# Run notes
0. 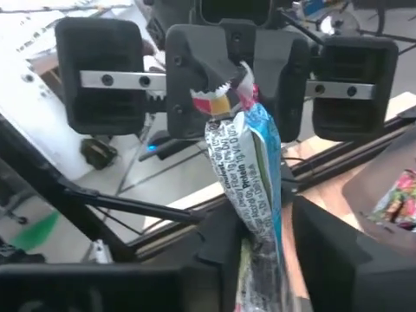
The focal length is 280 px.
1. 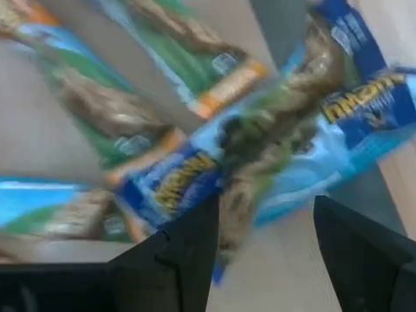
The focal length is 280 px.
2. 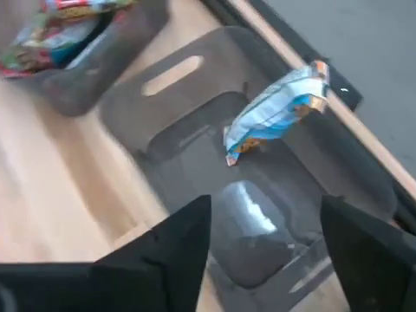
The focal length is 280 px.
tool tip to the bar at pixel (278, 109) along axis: 11.5 centimeters
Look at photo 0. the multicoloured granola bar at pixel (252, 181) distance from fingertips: 2.8 centimeters
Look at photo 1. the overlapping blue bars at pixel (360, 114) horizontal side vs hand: Right
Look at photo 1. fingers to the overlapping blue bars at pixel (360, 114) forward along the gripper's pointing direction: 1.3 centimeters
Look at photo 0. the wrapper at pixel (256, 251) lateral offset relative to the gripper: Left by 0.5 centimeters
